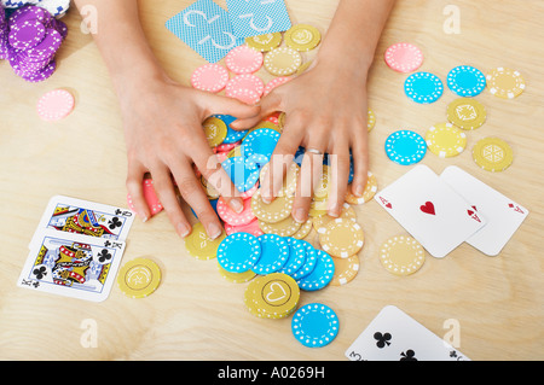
Query: Camera-to-blue poker chip at (314,325) range, in cm?
Result: around 56.5 cm
Query: Quick check: how far is the poker chip at (272,296) from the playing card at (400,340), in cm?
Result: around 10.9 cm
Query: Let me know the depth of the poker chip at (272,296). (Unit: cm)
Result: around 57.0 cm
Query: How far off is the purple poker chip at (25,34) from whoever took this picture, in cm?
Result: around 68.2 cm
Query: The playing card at (400,340) is how far from the camera, in cm?
Result: around 55.7 cm
Query: What is the depth value of the gold poker chip at (401,255), in cm?
Result: around 58.9 cm
Query: Are the camera and pixel (327,327) less than 36 cm apart? Return a boolean.
Result: false
Query: distance from camera to the pink poker chip at (233,215), in cm?
Result: around 61.6 cm
